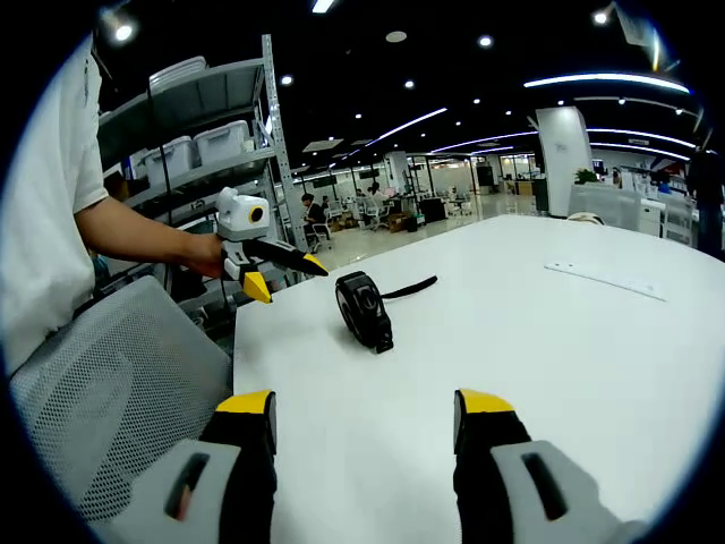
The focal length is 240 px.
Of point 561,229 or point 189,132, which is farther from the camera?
point 189,132

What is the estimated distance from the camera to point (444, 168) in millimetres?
5128

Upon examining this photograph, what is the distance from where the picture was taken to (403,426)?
7.03 inches

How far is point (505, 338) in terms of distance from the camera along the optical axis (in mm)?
249

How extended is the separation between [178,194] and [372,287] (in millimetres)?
1190

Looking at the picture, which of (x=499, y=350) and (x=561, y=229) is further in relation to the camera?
(x=561, y=229)

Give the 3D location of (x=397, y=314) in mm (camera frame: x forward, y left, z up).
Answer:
(368, -48, -51)

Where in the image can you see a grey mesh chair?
(103, 375)

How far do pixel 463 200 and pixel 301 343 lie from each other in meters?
5.492

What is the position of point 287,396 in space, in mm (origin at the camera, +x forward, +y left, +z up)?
(241, 89, -130)

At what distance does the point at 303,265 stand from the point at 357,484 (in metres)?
0.305

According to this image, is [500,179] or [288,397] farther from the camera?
[500,179]

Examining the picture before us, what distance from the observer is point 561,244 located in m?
0.484

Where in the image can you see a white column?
(563, 141)

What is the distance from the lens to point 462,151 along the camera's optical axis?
16.434 feet

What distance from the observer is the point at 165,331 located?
0.727ft

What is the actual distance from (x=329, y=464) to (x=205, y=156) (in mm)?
1315

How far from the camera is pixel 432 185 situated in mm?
5232

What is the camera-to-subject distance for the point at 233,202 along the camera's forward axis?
0.990 ft
